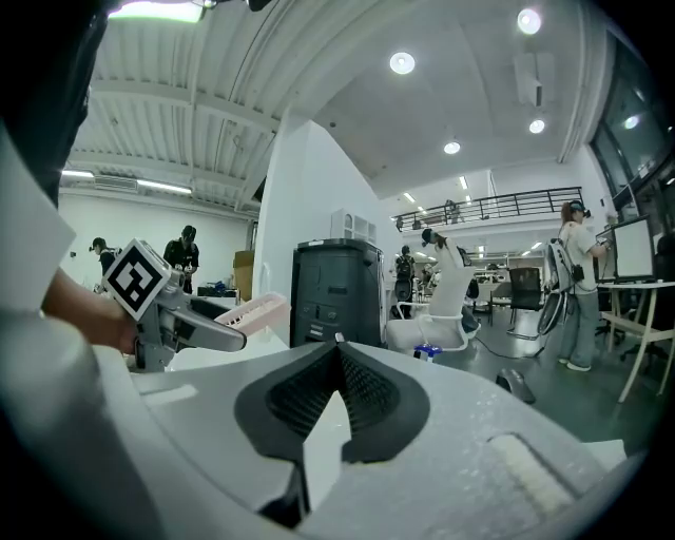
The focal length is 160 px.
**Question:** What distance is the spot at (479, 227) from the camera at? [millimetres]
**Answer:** 4094 mm.

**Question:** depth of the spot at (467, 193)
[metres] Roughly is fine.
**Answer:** 4.66 m.

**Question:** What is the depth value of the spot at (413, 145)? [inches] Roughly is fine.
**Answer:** 161 in.

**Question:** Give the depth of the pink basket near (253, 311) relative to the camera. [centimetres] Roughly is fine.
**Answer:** 25 cm.

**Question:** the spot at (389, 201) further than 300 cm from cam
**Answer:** Yep.

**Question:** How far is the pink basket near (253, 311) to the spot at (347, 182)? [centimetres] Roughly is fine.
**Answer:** 312 cm.

